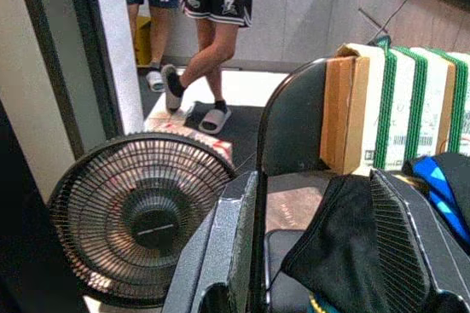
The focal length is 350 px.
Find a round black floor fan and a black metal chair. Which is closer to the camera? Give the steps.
Round black floor fan: pixel (136, 217), depth ≈ 59.5 cm
Black metal chair: pixel (288, 118), depth ≈ 50.3 cm
Depths: 50.3 < 59.5
Closer: black metal chair
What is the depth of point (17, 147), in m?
0.385
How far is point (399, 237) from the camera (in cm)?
8.3
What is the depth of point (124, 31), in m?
1.061
